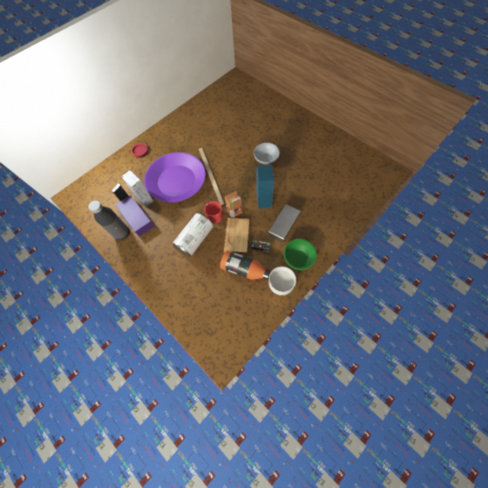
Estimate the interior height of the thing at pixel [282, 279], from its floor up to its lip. 2.5 cm
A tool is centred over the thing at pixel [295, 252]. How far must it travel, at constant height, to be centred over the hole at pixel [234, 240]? 20.0 cm
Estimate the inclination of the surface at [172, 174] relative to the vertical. 90°
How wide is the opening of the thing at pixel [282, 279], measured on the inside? 7.0 cm
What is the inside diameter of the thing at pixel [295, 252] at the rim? 8.7 cm
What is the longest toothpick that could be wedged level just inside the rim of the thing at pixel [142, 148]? 5.1 cm
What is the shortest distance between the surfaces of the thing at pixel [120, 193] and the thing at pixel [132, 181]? 1.9 cm
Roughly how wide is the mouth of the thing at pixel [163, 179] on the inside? 20.4 cm
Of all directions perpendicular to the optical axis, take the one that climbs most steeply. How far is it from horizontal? 24°
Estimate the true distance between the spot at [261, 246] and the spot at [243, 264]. 9.3 cm
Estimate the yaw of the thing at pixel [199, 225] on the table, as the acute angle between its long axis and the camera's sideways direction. 58°
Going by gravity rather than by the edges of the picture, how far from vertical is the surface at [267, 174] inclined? 90°
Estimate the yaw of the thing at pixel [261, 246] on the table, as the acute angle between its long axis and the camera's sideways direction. 11°
